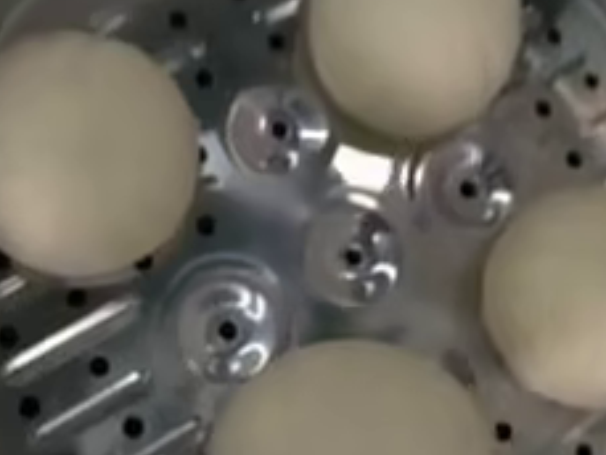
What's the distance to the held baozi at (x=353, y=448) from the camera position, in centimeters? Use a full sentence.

The camera is separated from the held baozi at (x=353, y=448) by 18.3 cm.

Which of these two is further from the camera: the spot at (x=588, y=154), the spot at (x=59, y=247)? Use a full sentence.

When the spot at (x=588, y=154) and the spot at (x=59, y=247) are compared by camera distance, the farther is the spot at (x=588, y=154).

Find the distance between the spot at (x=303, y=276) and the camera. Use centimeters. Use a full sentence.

The z-distance from the camera to the spot at (x=303, y=276) is 29.4 cm.

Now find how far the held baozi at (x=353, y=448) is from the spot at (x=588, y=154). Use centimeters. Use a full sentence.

The distance of the spot at (x=588, y=154) from the held baozi at (x=353, y=448) is about 17.6 cm.

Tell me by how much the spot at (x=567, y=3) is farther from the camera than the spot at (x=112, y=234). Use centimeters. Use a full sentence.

With the spot at (x=112, y=234) set to zero depth, the spot at (x=567, y=3) sits at 5.6 cm.

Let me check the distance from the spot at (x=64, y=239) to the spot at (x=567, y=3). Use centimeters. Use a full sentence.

The real-world distance between the spot at (x=64, y=239) and the spot at (x=567, y=3) is approximately 19.7 cm.

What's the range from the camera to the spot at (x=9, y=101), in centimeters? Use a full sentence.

From the viewpoint of this photo, the spot at (x=9, y=101) is 25.8 cm away.

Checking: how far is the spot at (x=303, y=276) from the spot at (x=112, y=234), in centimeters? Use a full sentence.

The distance of the spot at (x=303, y=276) from the spot at (x=112, y=234) is about 6.7 cm.

